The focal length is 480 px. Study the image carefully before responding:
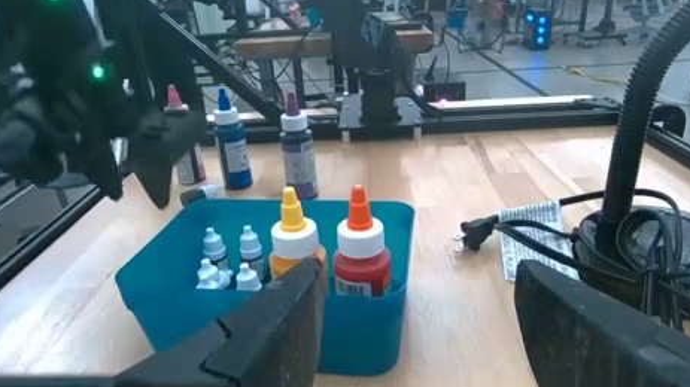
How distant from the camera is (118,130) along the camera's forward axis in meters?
0.388

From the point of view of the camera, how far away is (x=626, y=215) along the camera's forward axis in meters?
0.364

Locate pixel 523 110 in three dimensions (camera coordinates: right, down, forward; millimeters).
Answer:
(285, -131, 761)

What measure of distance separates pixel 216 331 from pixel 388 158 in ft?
1.968

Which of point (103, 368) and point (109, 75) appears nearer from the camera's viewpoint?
point (103, 368)

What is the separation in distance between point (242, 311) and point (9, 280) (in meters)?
0.468

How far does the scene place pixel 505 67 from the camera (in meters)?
3.690

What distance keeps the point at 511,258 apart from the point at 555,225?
5.3 cm

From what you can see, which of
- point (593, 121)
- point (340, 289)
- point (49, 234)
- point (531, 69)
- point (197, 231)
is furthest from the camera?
point (531, 69)

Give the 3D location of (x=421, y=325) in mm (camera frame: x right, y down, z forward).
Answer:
(55, 94, 340)

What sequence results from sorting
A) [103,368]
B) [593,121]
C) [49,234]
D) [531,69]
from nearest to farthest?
[103,368] → [49,234] → [593,121] → [531,69]

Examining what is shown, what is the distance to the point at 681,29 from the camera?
31.2 centimetres

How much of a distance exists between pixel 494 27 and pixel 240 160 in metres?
3.890

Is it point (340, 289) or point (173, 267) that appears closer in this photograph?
point (340, 289)

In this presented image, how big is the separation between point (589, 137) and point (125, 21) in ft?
2.203

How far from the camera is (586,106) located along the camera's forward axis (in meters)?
0.752

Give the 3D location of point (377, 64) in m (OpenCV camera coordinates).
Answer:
(0.047, -0.179, 0.684)

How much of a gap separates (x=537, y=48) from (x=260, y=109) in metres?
3.874

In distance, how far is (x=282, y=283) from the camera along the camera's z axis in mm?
92

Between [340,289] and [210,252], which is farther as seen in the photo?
[210,252]

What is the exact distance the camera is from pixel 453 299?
364 millimetres

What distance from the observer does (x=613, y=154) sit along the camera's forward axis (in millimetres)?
360

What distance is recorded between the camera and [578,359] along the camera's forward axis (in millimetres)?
76
